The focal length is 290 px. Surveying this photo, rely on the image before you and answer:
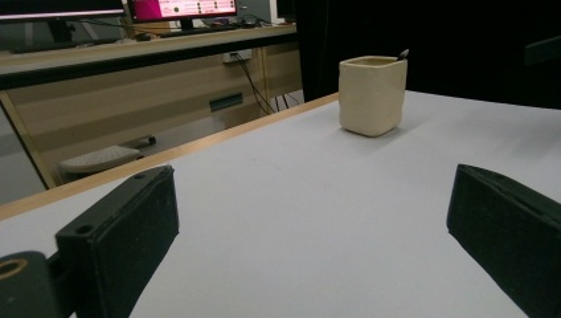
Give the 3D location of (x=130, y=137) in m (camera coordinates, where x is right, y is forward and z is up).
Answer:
(-0.717, 1.361, 0.103)

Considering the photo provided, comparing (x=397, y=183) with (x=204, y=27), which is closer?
(x=397, y=183)

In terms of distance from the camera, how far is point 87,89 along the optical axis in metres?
1.182

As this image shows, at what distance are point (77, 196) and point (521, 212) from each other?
0.430 metres

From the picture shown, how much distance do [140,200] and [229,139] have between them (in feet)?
1.358

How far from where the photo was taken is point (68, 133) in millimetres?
1195

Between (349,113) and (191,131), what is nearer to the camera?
(349,113)

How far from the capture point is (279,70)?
5.753ft

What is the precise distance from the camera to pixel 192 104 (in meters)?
1.503

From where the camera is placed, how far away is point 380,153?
15.56 inches

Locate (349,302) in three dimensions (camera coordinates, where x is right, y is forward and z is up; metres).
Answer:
(0.048, 0.198, -0.100)

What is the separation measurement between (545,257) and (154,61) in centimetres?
115.3

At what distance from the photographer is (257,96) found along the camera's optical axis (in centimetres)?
171.9

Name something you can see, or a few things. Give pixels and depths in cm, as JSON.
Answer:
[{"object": "cup", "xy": [371, 93], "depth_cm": 40.8}]

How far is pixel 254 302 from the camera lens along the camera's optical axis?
0.205 meters

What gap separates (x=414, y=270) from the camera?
0.217m

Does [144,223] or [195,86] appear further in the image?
[195,86]

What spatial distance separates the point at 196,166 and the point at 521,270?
383 millimetres
